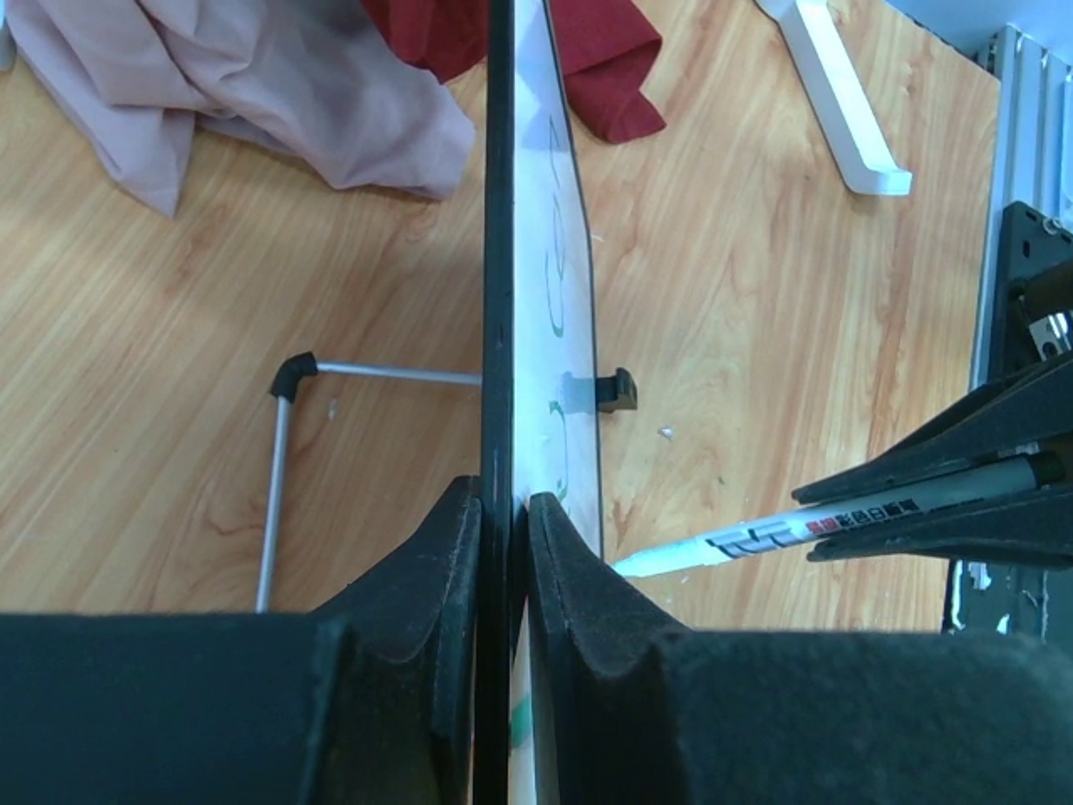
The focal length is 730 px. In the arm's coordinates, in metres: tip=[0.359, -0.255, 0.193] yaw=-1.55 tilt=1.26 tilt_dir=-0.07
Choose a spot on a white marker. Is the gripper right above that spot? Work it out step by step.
White marker: at (1000, 478)
Spot straight below the gripper: (388, 599)
Offset right in the image ~ 0.127 m
Offset up in the image ~ 0.015 m
Image right, in the arm's axes = (cos(yaw), sin(yaw)) = (cos(-1.55), sin(-1.55)) = (0.021, -1.000)
Image up, in the arm's axes = (-sin(yaw), cos(yaw)) = (1.000, 0.021)
Move = offset right * image right + offset up * image up = 0.127 * (0.021, -1.000) + 0.015 * (1.000, 0.021) = (0.018, -0.127) m
Goal = tip + move = (0.359, -0.255) + (0.018, -0.127) = (0.377, -0.382) m
Length of the move = sqrt(0.018**2 + (-0.127)**2) = 0.128 m
Lined up (within 0.02 m)? 0.128 >= 0.02, so no
